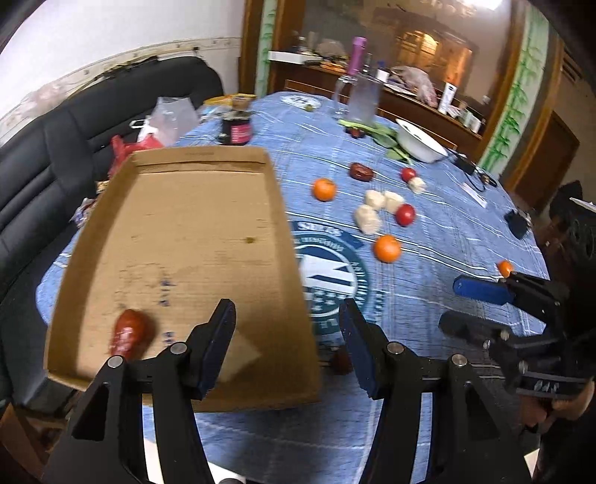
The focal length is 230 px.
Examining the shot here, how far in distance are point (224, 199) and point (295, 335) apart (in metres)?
0.182

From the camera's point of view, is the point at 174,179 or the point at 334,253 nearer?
the point at 334,253

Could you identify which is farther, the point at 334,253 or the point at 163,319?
the point at 334,253

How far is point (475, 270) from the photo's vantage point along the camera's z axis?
0.259 metres

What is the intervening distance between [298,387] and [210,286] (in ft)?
0.366

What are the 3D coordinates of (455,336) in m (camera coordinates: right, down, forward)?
(0.108, 0.059, 0.108)

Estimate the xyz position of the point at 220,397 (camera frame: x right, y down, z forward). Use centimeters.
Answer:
(-4.8, 11.0, 13.3)

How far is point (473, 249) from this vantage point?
0.944 ft

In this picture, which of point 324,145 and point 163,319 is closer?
point 163,319

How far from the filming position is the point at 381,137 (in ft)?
1.572

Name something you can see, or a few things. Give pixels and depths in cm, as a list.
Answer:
- cardboard tray [201, 231]: 23.1 cm
- dark red date [129, 335]: 12.5 cm
- table [428, 260]: 26.0 cm

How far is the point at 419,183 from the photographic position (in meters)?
0.348

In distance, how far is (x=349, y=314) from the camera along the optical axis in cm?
10.0

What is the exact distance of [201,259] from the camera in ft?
0.681

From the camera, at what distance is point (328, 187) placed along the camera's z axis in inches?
11.38

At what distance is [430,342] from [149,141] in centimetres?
88.7

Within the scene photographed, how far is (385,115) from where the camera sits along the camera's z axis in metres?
0.894

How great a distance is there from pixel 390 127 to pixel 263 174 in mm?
491
